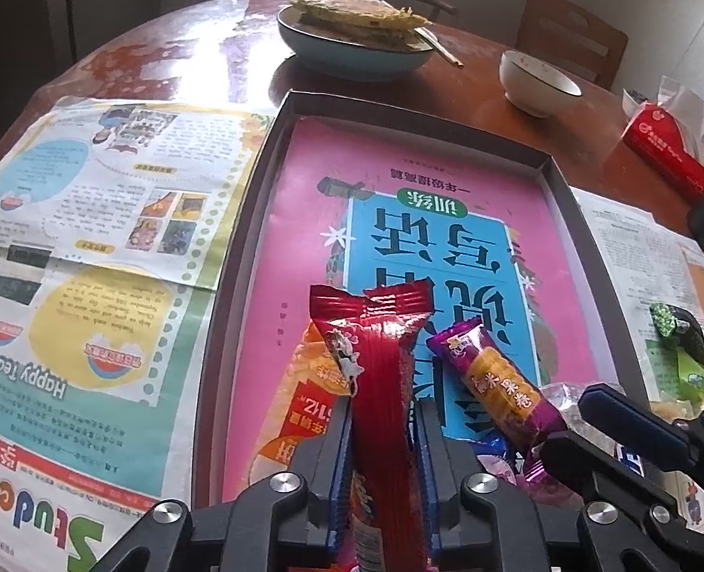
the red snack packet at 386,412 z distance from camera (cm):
9.8
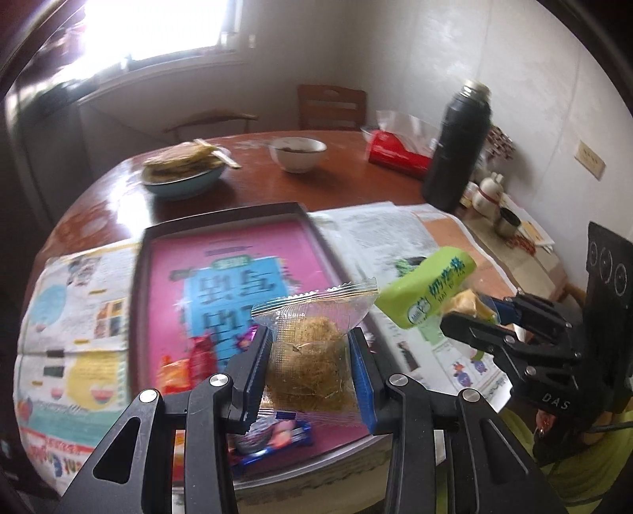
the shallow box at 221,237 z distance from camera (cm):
30.8
